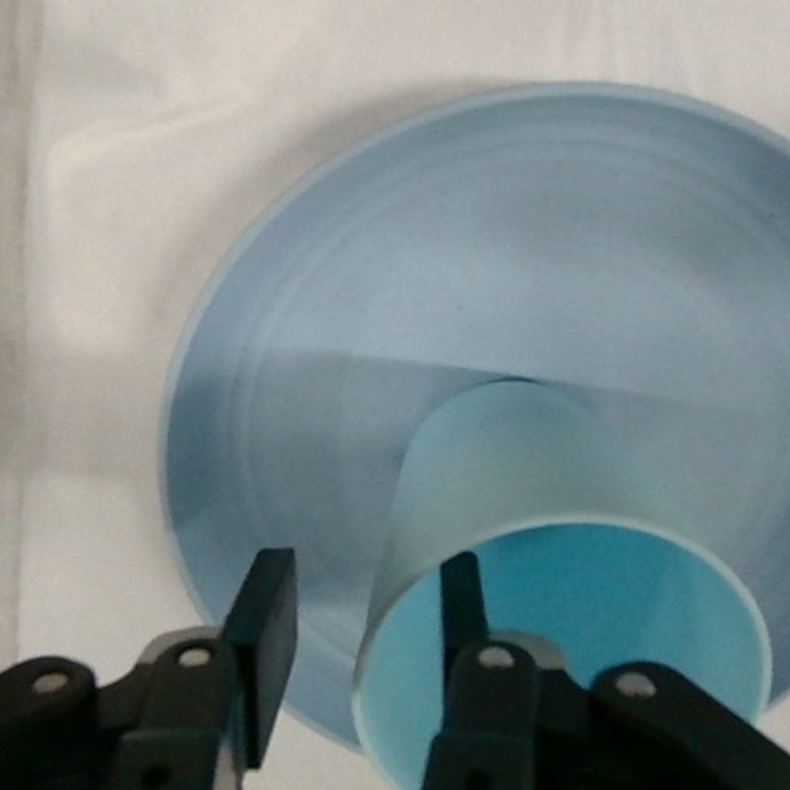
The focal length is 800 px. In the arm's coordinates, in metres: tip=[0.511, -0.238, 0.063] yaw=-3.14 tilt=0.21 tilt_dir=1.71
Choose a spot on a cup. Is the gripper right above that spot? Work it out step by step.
Cup: pixel (553, 505)
Spot straight below the gripper: (363, 628)
Offset right in the image ≈ 0.034 m
Offset up in the image ≈ 0.037 m
Image right, in the arm's axes = (cos(yaw), sin(yaw)) = (cos(-3.14), sin(-3.14)) = (-1.000, -0.002)
Image up, in the arm's axes = (-sin(yaw), cos(yaw)) = (0.002, -1.000)
Move = offset right · image right + offset up · image up = 0.034 · (-1.000, -0.002) + 0.037 · (0.002, -1.000) = (-0.034, -0.037) m
Target = tip + move = (0.511, -0.238) + (-0.034, -0.037) = (0.477, -0.275) m
Length of the move = √((-0.034)² + (-0.037)²) = 0.050 m
Lined up (within 0.02 m)? 0.050 ≥ 0.02, so no
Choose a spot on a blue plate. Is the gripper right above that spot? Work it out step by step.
Blue plate: pixel (613, 232)
Spot straight below the gripper: (363, 628)
Offset right in the image ≈ 0.064 m
Offset up in the image ≈ 0.069 m
Image right, in the arm's axes = (cos(yaw), sin(yaw)) = (cos(-3.14), sin(-3.14)) = (-1.000, -0.002)
Image up, in the arm's axes = (-sin(yaw), cos(yaw)) = (0.002, -1.000)
Move = offset right · image right + offset up · image up = 0.064 · (-1.000, -0.002) + 0.069 · (0.002, -1.000) = (-0.064, -0.069) m
Target = tip + move = (0.511, -0.238) + (-0.064, -0.069) = (0.447, -0.307) m
Length of the move = √((-0.064)² + (-0.069)²) = 0.094 m
Lined up (within 0.02 m)? 0.094 ≥ 0.02, so no
